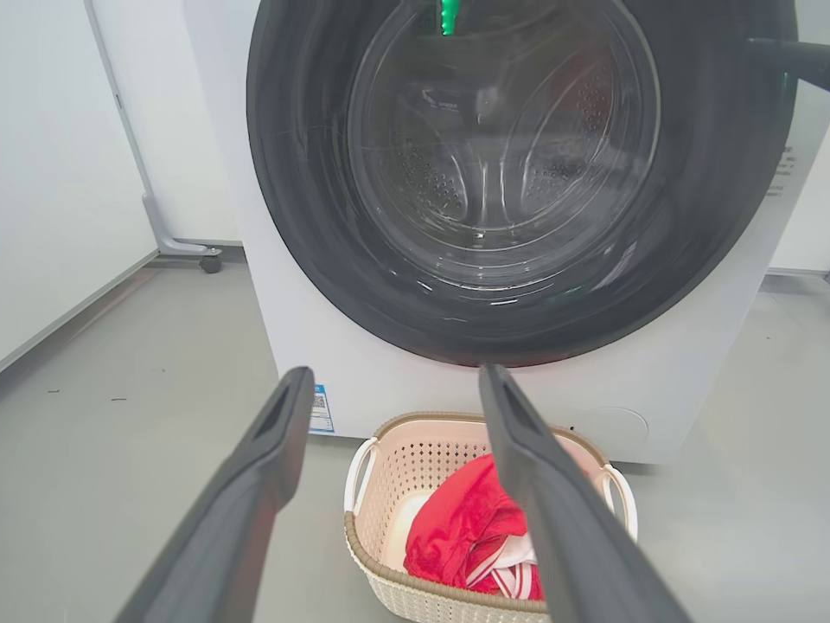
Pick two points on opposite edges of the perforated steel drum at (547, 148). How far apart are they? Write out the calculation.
Actual size ~ 28.7 cm
Edges: (351, 148), (654, 148)
Apparent size = 654 - 351 = 303 px
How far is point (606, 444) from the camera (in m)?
0.579
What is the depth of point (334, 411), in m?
0.644
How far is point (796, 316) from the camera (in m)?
0.907
